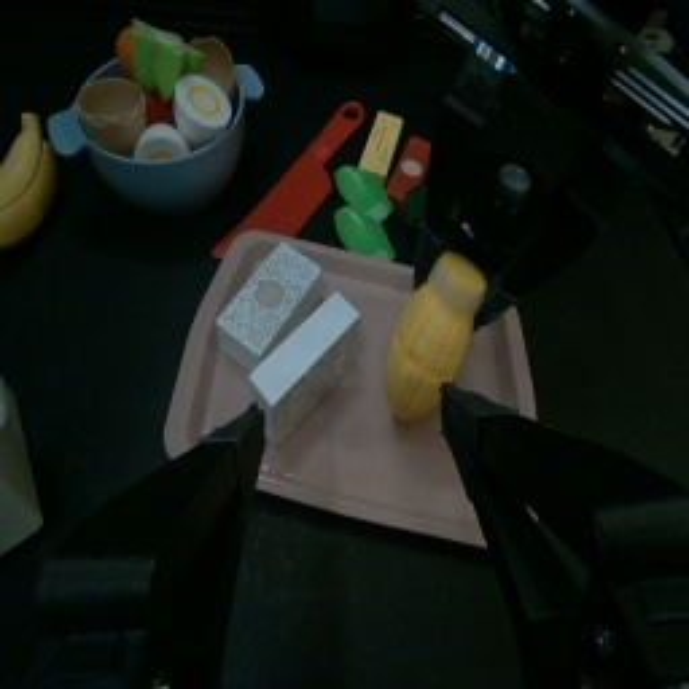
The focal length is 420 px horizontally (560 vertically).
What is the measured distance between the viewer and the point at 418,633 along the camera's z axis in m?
0.218

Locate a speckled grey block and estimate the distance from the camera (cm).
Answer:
[270, 297], 27.9 cm

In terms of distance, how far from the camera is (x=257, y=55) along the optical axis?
1.514 feet

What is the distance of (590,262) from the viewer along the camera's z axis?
0.359m

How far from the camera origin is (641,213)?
39.7 cm

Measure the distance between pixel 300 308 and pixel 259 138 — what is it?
175 mm

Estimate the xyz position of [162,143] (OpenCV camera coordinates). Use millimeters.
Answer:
(-128, -107, 292)

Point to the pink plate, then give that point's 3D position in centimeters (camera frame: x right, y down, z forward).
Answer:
[407, 480], at (3.7, 6.0, 25.4)

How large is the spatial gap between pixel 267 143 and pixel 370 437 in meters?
0.240

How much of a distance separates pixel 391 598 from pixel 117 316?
226 mm

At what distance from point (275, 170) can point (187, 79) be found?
0.311 feet

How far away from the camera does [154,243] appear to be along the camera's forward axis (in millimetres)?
322

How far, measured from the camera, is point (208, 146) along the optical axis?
296 mm

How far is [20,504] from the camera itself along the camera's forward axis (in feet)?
0.666

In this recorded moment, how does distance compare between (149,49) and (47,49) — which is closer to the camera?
(149,49)

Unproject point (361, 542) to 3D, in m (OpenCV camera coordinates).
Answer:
(0.009, 0.082, 0.236)

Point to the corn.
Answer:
(429,343)

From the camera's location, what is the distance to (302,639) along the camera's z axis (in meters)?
0.212

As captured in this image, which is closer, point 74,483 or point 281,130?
point 74,483
